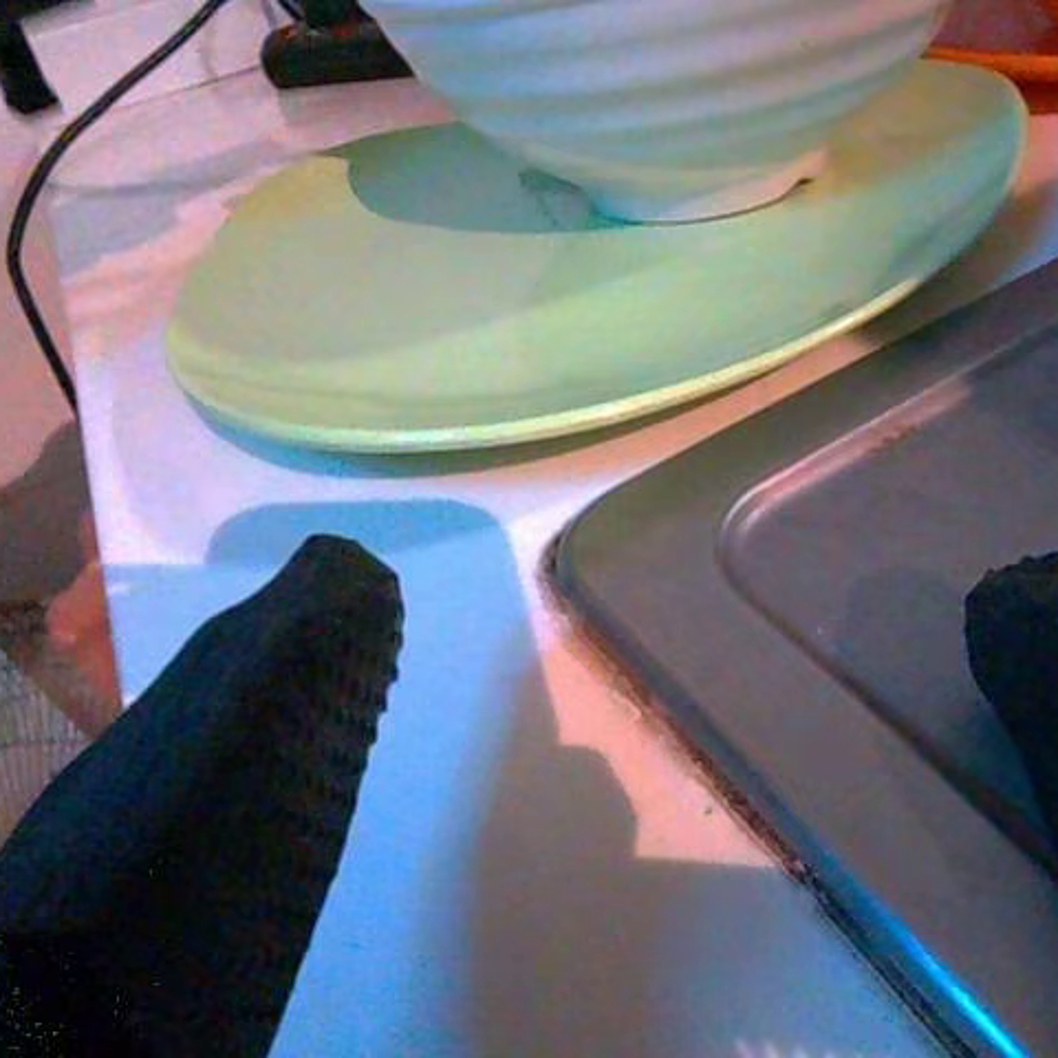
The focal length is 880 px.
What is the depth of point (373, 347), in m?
0.207
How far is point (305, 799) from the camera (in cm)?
7.4
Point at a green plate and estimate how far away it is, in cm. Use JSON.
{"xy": [413, 292], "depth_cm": 22.6}
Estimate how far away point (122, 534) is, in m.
0.185
